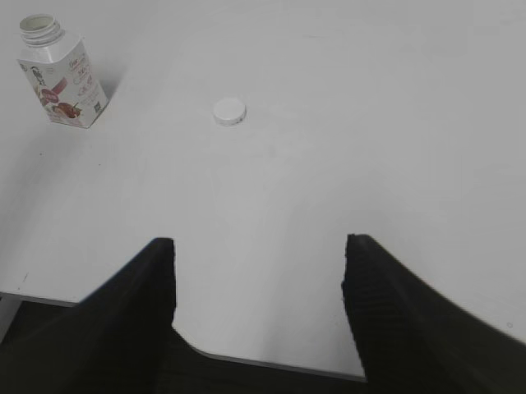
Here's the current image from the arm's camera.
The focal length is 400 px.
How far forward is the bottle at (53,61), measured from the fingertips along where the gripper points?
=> 332 mm
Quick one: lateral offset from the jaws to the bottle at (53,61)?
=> 203 mm left
